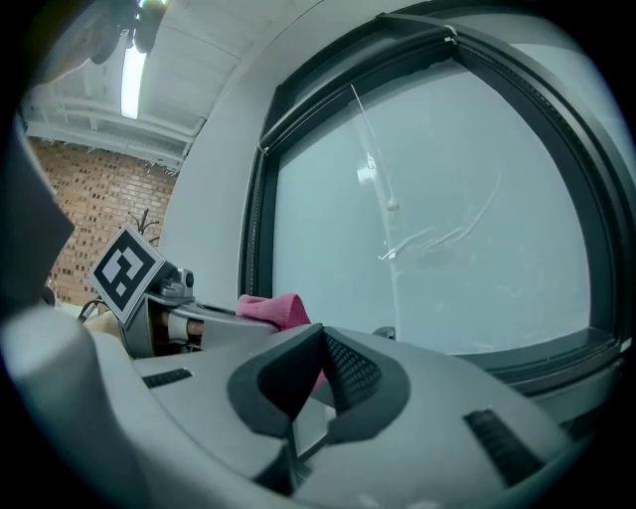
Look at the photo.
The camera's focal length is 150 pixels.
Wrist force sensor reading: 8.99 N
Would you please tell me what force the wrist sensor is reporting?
The wrist force sensor is reporting 8.99 N.

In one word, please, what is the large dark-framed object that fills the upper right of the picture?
Window

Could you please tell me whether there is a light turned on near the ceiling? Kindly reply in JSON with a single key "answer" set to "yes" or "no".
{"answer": "yes"}

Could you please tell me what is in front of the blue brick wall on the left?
The brick wall is actually brown rather than blue, and a dark, branching object is in front of it.

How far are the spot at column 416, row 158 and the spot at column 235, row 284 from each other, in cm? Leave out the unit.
62.5

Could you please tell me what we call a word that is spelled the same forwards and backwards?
A word spelled the same forwards and backwards is called a palindrome.

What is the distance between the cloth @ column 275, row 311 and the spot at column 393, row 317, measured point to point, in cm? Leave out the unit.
21.6

